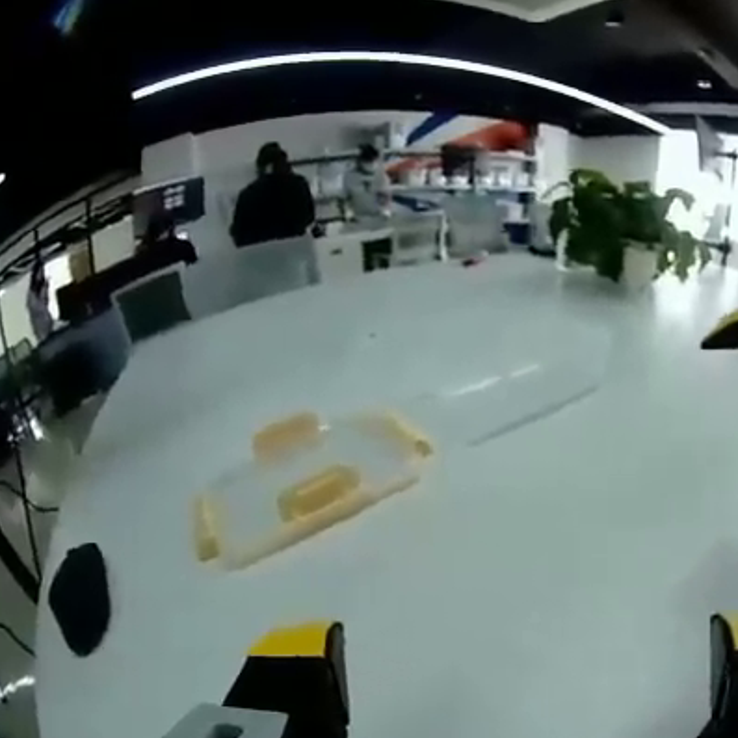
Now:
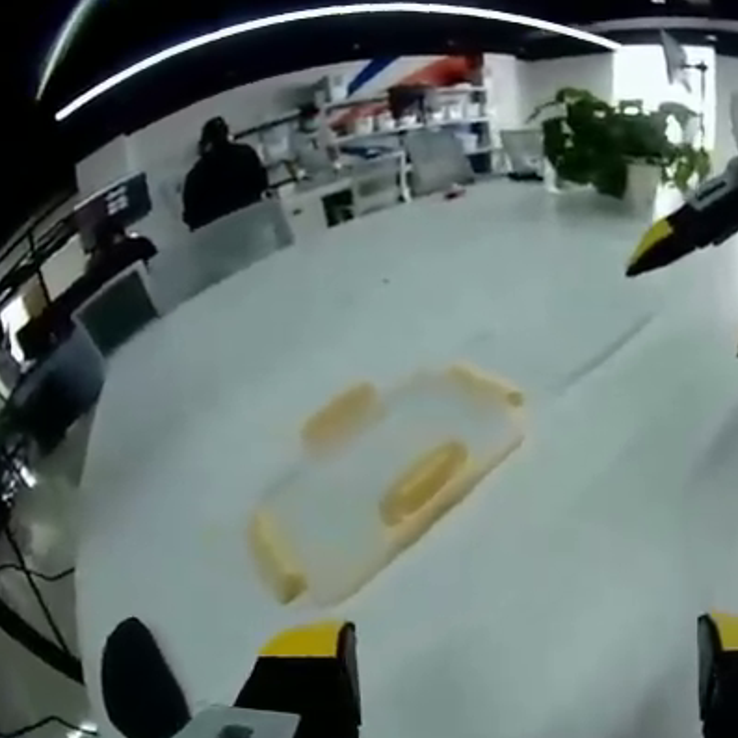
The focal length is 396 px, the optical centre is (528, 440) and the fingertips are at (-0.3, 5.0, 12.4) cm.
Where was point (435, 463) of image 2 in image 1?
[327, 480]
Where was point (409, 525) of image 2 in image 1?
[302, 523]
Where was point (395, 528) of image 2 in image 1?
[289, 523]
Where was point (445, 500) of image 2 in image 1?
[337, 513]
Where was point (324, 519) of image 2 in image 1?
[248, 509]
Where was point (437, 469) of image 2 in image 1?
[328, 485]
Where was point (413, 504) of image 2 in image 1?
[306, 508]
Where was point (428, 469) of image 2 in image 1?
[320, 482]
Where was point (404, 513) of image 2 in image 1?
[297, 513]
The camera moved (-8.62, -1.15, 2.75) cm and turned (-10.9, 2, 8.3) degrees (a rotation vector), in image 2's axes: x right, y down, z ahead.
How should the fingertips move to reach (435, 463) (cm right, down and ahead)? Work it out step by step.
Match in image 1: (327, 480)
Lens distortion: too large to triangulate
Depth by eye ≈ 19.9 cm
Right of the camera = (x - centre x) * depth / focal length = (435 - 528) * 19.9 / 396 = -4.7 cm
Down from the camera = (y - centre y) * depth / focal length = (463 - 440) * 19.9 / 396 = 1.2 cm
Offset = (right, down, depth) - fingertips = (-4.7, 1.2, 19.9) - (-0.3, 5.0, 12.4) = (-4.4, -3.8, 7.5) cm
Between the fingers? no
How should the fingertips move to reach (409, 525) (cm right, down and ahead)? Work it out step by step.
Match in image 1: (302, 523)
Lens distortion: too large to triangulate
Depth by eye ≈ 19.5 cm
Right of the camera ≈ -6.1 cm
Down from the camera ≈ 4.4 cm
Offset = (right, down, depth) - fingertips = (-6.1, 4.4, 19.5) - (-0.3, 5.0, 12.4) = (-5.8, -0.6, 7.1) cm
Between the fingers? no
